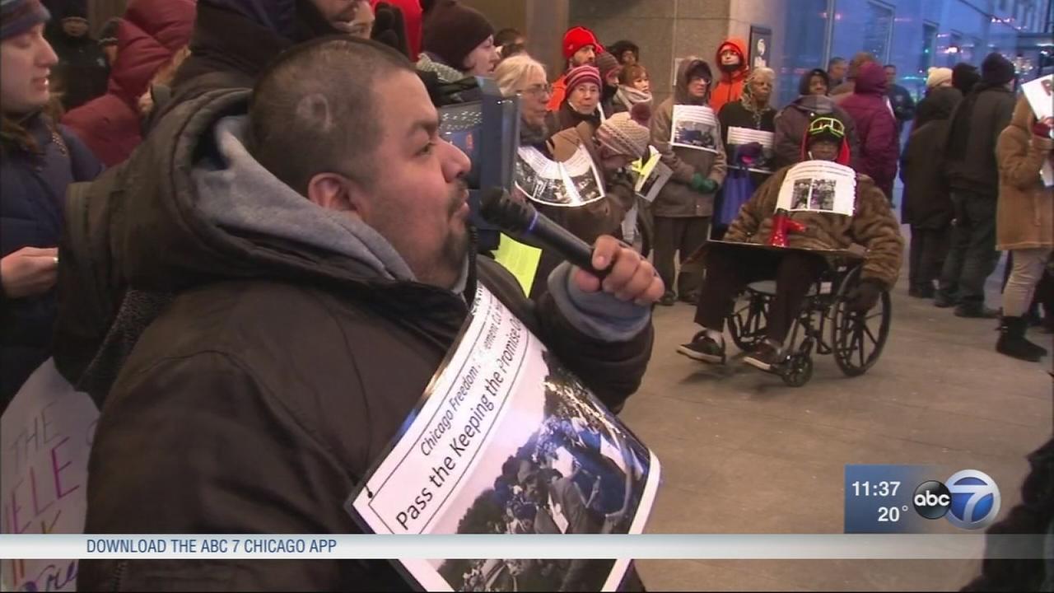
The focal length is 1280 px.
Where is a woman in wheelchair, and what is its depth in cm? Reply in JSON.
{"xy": [794, 261], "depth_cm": 521.6}
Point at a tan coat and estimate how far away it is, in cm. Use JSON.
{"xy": [830, 226], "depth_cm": 453.7}
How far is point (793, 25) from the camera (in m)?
3.422
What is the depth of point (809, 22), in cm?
341.4
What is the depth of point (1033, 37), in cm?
294.8
